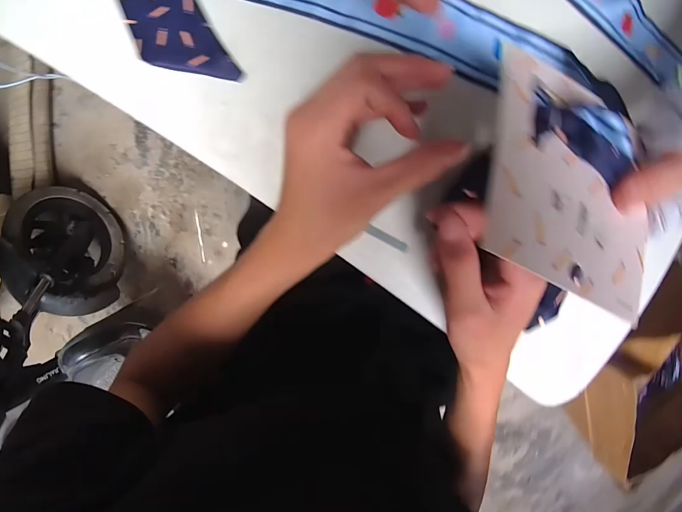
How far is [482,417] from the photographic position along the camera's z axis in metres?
0.293

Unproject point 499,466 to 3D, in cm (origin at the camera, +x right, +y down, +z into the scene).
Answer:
(66.2, 80.8, 126.8)

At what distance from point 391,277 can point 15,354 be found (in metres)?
0.814

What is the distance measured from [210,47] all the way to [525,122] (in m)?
0.233

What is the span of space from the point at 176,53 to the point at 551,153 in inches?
10.89

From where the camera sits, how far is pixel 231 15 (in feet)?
0.836

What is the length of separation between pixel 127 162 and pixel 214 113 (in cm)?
91.8

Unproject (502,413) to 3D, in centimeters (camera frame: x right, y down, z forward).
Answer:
(56.9, 51.9, 115.4)

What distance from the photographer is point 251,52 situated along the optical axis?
0.872 ft

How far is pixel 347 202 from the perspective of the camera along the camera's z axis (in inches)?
8.58

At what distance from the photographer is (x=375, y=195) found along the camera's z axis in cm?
21.7

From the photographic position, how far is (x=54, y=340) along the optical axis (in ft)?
3.669

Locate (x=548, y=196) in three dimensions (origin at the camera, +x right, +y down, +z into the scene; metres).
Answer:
(0.101, -0.027, 0.165)

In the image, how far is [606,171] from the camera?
0.170 metres

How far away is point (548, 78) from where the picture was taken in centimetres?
18.3

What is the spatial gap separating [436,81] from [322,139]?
3.06 inches

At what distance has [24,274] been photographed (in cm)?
66.9
